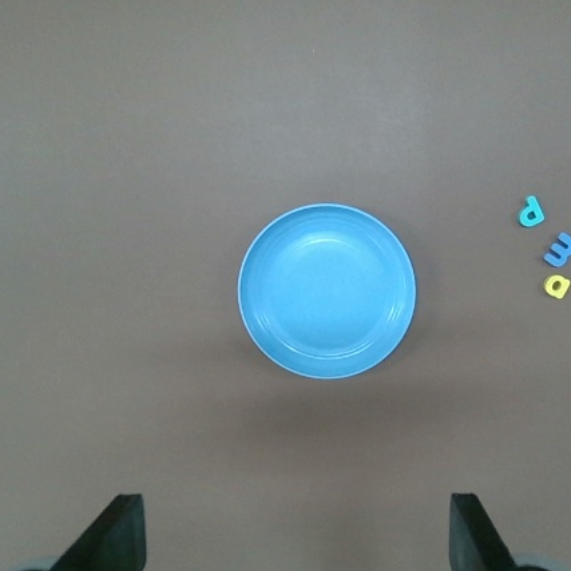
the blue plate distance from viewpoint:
598 millimetres
